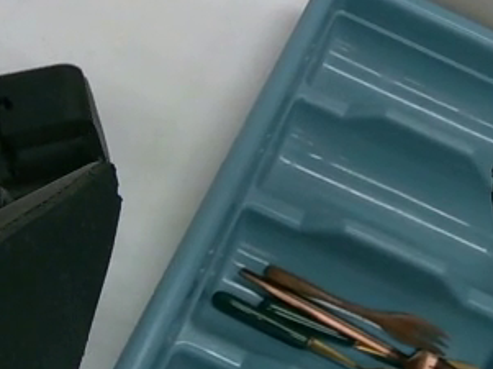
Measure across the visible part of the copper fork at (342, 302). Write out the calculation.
True span ≈ 15.8 cm
Opposite edges: (264, 271), (444, 343)
Span in the image = sqrt((444 - 264)^2 + (343 - 271)^2) = 194 px
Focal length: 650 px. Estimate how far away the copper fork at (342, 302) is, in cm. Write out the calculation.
Depth = focal length * true span / span in the image = 650 * 15.8 / 194 = 52.9 cm
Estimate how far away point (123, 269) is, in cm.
51.8
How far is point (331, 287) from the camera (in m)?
0.536
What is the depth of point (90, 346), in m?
0.481
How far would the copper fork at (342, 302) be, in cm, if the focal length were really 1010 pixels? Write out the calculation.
Depth = focal length * true span / span in the image = 1010 * 15.8 / 194 = 82.3 cm
